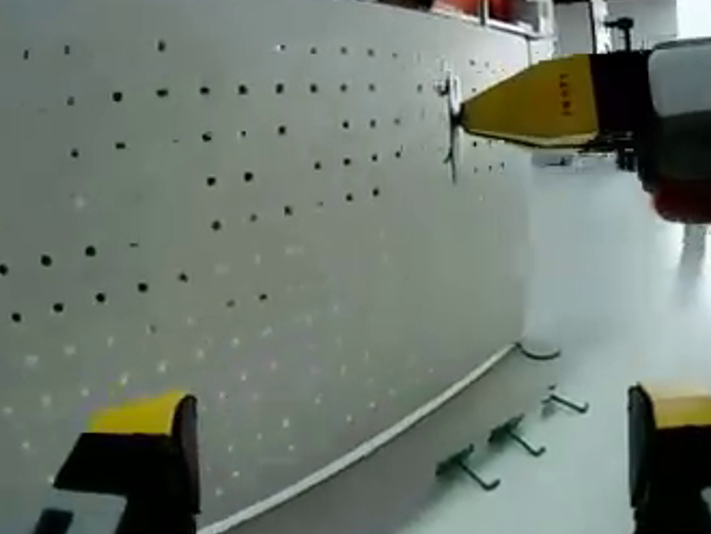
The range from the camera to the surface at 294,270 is 30 cm.
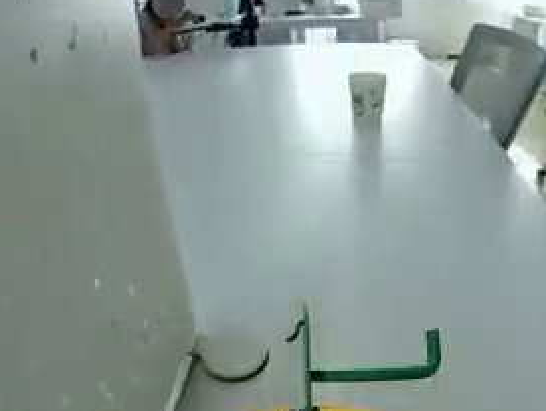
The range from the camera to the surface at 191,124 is 82 cm.
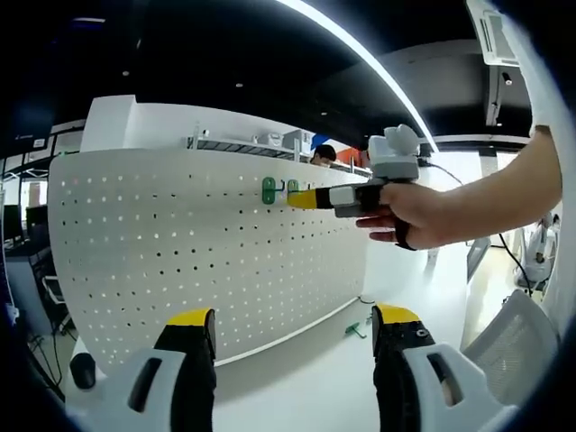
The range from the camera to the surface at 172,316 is 22 cm.
